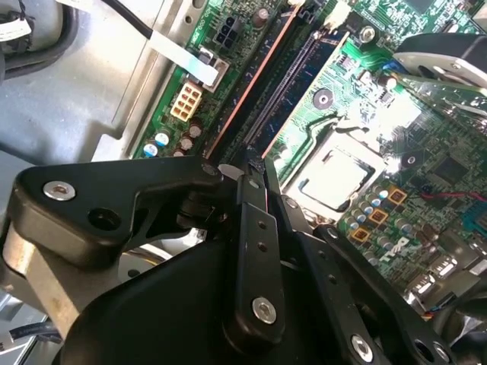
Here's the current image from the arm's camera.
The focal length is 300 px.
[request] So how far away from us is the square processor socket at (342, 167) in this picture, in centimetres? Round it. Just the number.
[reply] 19
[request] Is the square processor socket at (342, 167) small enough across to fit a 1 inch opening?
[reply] no
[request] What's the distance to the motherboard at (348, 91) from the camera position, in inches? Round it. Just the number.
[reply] 7
